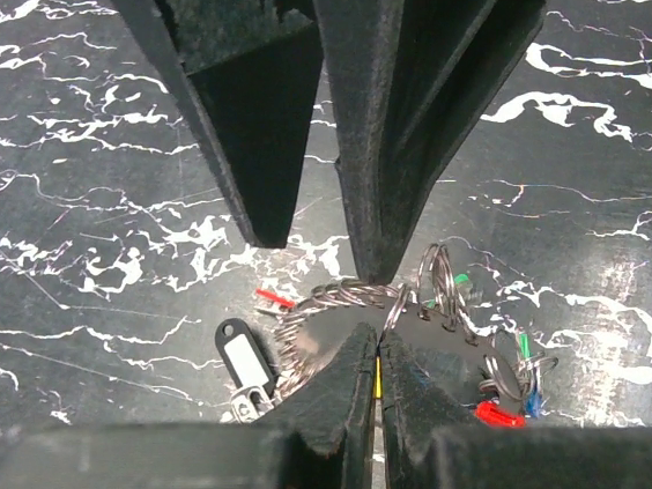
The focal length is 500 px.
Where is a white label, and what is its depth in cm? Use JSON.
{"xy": [242, 356], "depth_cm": 27.7}
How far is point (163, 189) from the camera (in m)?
0.329
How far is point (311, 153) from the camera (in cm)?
31.9
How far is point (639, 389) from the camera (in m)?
0.238
